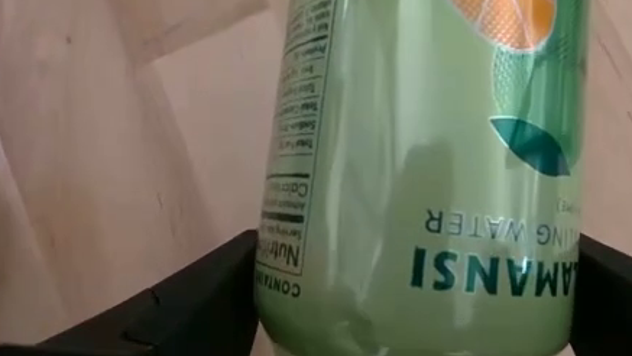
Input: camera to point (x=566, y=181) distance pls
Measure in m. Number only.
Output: 0.081
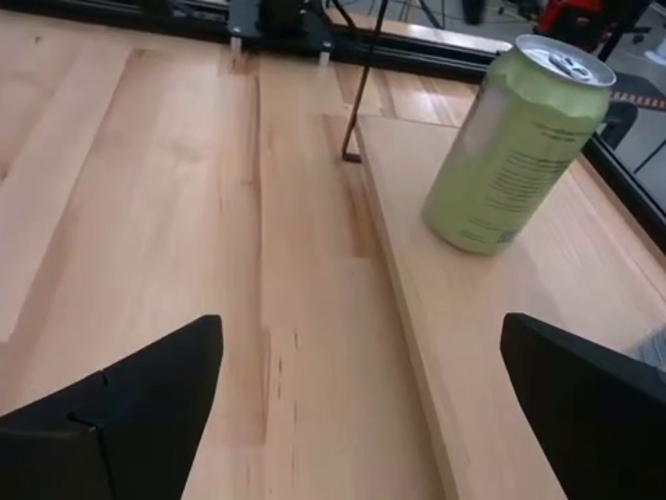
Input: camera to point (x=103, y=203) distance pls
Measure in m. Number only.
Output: 0.321
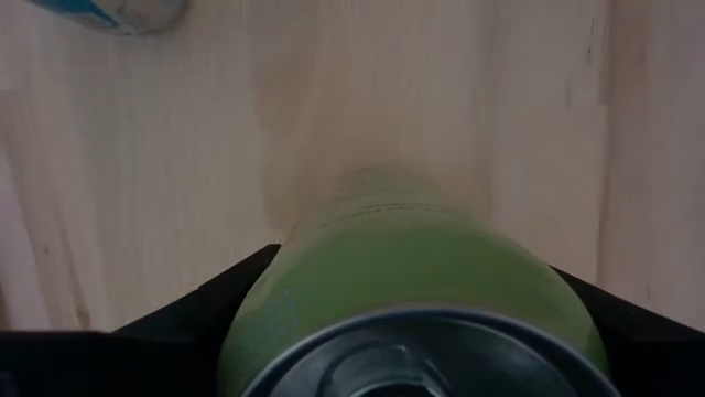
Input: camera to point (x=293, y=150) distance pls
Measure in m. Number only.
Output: 0.154
